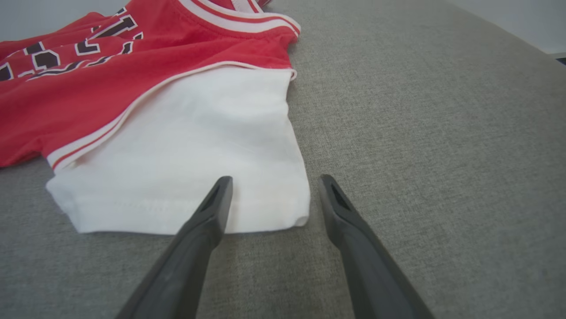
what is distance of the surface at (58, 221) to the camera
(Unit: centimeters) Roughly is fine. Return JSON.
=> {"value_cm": 12}
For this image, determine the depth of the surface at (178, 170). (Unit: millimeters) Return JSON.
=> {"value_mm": 119}
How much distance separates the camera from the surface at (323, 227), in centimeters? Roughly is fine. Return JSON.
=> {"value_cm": 11}
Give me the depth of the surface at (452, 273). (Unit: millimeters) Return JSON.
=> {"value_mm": 96}
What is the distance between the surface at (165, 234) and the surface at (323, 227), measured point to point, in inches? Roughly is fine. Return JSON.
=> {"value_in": 3}
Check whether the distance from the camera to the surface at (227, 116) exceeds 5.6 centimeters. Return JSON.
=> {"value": true}
